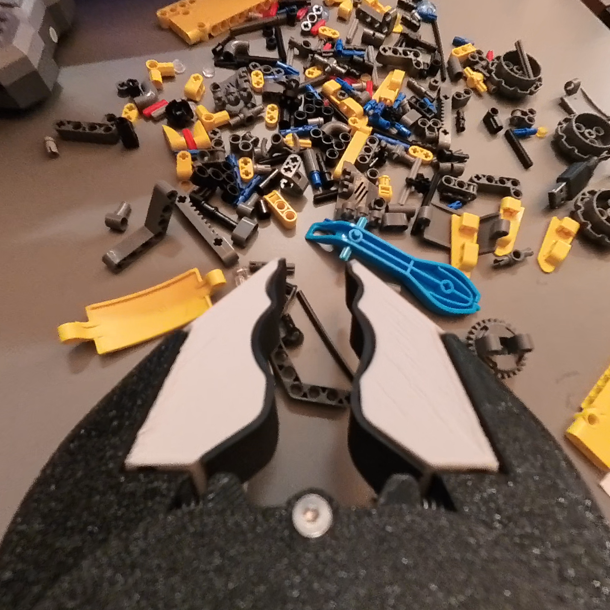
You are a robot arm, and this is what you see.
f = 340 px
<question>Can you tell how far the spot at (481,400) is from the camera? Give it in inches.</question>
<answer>2.9 in.</answer>
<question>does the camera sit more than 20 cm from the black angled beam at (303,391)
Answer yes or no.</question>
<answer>no</answer>
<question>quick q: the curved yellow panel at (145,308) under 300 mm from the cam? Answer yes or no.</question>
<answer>yes</answer>
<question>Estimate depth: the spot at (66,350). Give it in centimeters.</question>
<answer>Roughly 16.2 cm from the viewpoint.</answer>
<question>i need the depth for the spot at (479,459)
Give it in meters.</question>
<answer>That's 0.063 m.</answer>
